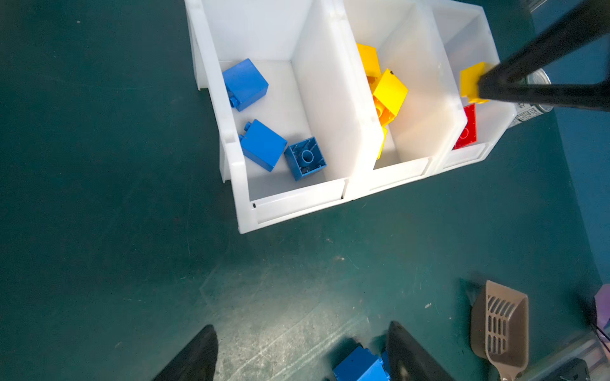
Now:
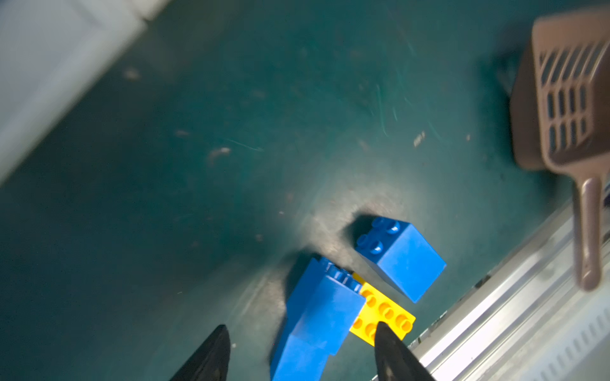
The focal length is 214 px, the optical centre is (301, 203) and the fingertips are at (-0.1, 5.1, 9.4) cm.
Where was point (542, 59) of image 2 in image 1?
[488, 297]
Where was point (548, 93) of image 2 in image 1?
[488, 316]
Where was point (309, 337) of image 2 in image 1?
out of view
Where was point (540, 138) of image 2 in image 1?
[485, 339]
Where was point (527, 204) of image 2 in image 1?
[472, 377]
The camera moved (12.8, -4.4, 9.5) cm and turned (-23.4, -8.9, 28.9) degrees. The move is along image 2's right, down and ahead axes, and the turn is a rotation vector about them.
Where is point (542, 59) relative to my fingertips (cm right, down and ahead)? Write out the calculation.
In image 1: (488, 297)
Lens distortion: small, but non-square pixels can throw off triangulation
Depth ≈ 15.3 cm
Right of the camera ≈ 17.2 cm
Down from the camera ≈ -9.7 cm
Offset = (right, down, depth) - fingertips = (17.2, -9.7, 15.3) - (-0.1, 5.1, 9.4) = (17.3, -14.8, 5.9) cm
Would the fingertips close on that exact spot? no
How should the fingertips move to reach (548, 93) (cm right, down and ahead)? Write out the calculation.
In image 1: (488, 316)
Lens distortion: small, but non-square pixels can throw off triangulation
Depth ≈ 15.4 cm
Right of the camera ≈ 17.7 cm
Down from the camera ≈ -7.5 cm
Offset = (right, down, depth) - fingertips = (17.7, -7.5, 15.4) - (-0.1, 5.1, 9.4) = (17.8, -12.6, 6.0) cm
Would the fingertips close on that exact spot? no
